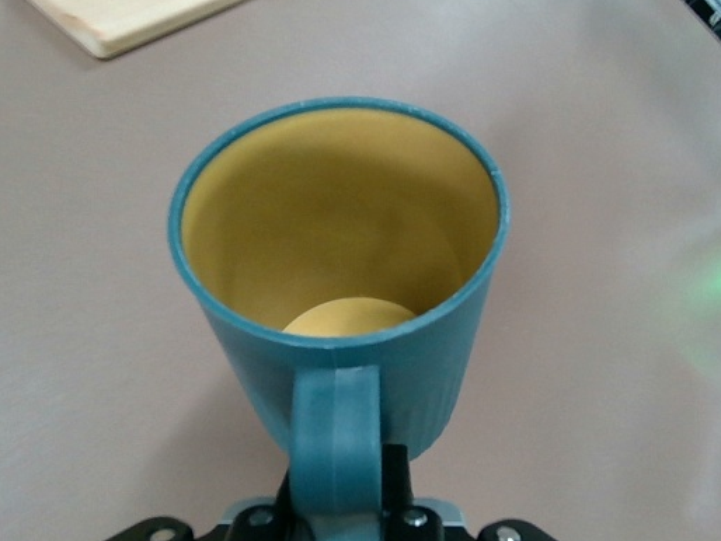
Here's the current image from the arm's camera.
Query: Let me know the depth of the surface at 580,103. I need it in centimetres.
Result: 70.9 centimetres.
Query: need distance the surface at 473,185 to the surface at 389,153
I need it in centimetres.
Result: 2.6 centimetres.
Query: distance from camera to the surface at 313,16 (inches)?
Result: 19.6 inches.
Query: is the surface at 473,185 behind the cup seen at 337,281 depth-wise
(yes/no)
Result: No.
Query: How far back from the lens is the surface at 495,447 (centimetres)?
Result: 37.1 centimetres.
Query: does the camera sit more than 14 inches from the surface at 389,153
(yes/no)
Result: No.
